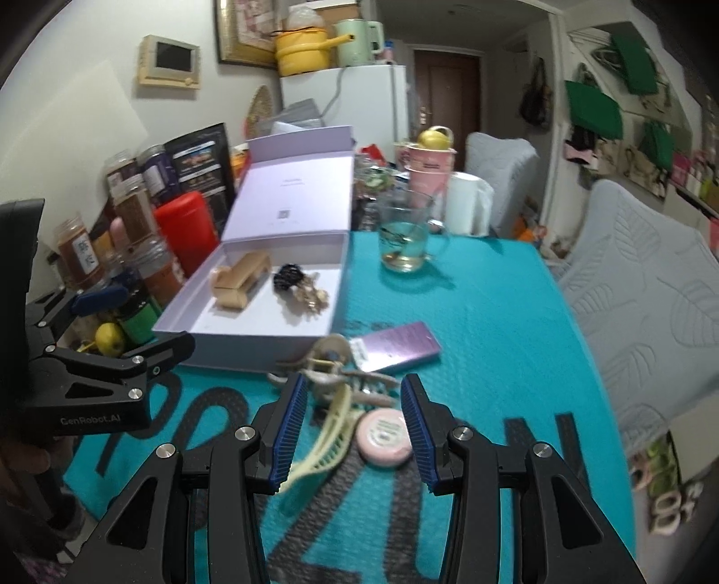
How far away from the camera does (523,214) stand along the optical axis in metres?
1.774

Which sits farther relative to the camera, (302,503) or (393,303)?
(393,303)

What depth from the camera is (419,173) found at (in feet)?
1.476

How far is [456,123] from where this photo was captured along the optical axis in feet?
9.800

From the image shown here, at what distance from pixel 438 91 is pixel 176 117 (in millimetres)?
3656

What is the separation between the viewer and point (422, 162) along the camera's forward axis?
435 mm

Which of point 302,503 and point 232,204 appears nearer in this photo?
point 302,503

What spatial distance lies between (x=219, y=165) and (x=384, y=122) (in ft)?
2.507

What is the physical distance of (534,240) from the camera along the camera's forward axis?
1653 mm

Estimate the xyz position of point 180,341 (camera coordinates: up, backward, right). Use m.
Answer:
(-0.021, -0.142, -0.104)

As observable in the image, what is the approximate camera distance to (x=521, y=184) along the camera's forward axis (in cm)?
49.7

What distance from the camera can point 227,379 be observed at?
282mm

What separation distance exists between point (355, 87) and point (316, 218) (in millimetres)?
829

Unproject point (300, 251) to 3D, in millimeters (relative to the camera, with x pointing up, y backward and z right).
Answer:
(89, -434, -86)

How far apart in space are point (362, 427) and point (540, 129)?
2437 millimetres

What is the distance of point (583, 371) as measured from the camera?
9.35 inches

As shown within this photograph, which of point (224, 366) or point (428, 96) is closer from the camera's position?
point (224, 366)

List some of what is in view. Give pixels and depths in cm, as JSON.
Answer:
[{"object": "lilac box", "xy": [252, 344], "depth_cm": 26.1}, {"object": "round pink compact", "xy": [385, 434], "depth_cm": 20.6}]
